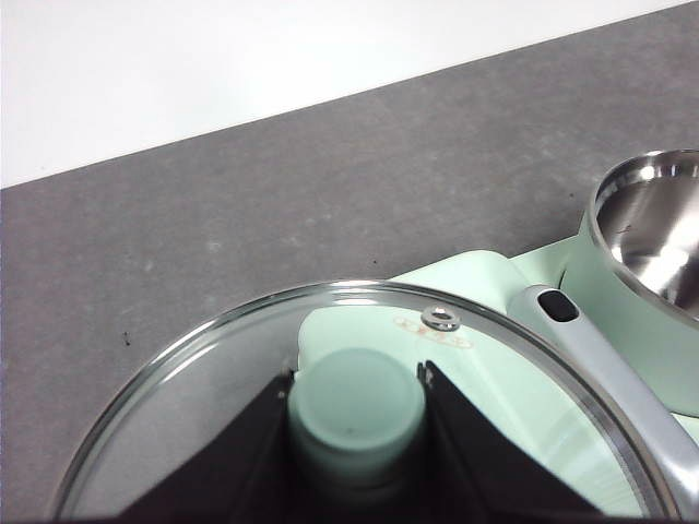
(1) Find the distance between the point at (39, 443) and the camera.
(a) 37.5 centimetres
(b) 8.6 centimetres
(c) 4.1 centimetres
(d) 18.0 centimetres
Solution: (a)
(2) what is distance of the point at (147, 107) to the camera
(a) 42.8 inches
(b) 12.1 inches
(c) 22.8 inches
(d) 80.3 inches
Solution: (c)
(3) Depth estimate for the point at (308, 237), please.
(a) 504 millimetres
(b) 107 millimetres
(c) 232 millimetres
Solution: (a)
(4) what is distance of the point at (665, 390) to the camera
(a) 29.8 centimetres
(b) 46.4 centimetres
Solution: (a)
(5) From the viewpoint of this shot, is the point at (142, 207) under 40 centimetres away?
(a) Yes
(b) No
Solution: (b)
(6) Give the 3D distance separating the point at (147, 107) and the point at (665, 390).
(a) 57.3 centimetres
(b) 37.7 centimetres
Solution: (a)
